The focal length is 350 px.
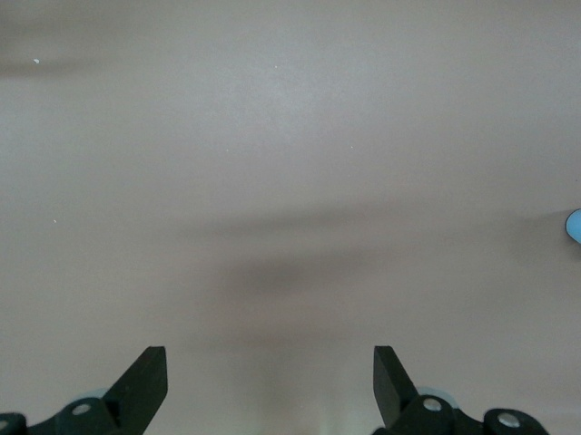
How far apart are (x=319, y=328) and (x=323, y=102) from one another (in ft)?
1.245

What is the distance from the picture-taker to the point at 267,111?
539 mm

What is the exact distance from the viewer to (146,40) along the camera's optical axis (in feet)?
1.675

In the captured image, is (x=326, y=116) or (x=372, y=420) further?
(x=372, y=420)

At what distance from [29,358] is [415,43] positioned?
84.6cm

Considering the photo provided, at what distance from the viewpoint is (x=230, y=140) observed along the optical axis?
549 millimetres

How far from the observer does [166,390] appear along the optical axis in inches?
6.18

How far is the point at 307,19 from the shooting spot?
50.4 cm

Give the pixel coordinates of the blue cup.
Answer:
[576,227]

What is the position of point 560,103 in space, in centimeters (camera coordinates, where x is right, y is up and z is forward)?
(40.7, 18.0, 53.2)

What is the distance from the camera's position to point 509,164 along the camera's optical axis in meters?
0.555

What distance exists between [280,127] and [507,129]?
35.1 cm

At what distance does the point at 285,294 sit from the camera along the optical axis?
1.991 feet

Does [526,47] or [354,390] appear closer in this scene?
[526,47]

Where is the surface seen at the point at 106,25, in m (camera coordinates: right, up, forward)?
(-0.271, 0.285, 0.506)

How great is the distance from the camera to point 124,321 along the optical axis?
620mm

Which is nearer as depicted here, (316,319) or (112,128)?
(112,128)

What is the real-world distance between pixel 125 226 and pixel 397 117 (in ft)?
1.545
